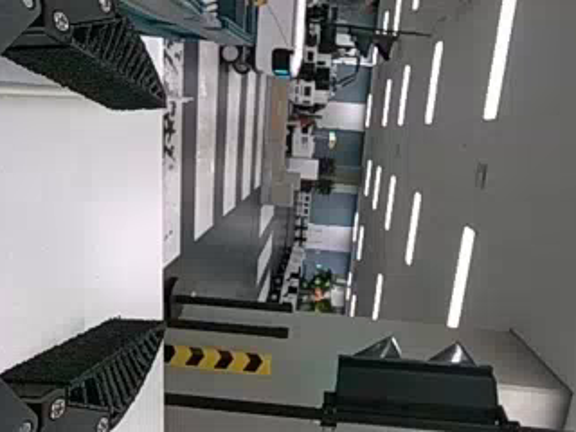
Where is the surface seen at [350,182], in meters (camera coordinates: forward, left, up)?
(11.178, -1.797, 0.959)

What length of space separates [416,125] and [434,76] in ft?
3.63

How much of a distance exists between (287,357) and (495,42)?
372.4cm

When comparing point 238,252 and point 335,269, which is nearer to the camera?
point 238,252

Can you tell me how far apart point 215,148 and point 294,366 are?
2.08m

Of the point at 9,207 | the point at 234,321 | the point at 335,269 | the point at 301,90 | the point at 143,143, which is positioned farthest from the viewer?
the point at 335,269

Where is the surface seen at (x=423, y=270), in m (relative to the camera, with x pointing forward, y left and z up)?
(5.777, -2.047, -0.828)

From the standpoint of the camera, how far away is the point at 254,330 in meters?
2.46

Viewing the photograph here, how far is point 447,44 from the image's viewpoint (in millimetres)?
5622

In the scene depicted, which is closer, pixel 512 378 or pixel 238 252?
pixel 512 378

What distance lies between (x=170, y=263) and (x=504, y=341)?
2592 mm

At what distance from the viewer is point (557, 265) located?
2.59 meters

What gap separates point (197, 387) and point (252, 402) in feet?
2.96

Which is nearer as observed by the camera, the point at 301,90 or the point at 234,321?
the point at 234,321

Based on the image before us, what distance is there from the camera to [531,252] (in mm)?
2917

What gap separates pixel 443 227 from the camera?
5031mm

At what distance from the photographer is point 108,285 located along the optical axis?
1.743 ft

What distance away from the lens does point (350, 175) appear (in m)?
11.20

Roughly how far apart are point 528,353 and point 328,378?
153.9 cm

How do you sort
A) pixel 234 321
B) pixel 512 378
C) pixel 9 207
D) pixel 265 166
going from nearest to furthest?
pixel 9 207, pixel 512 378, pixel 234 321, pixel 265 166

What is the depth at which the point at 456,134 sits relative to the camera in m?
4.89

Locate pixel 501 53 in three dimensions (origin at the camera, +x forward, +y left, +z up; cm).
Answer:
(372.8, -211.3, 161.7)

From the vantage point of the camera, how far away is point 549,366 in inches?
100.96
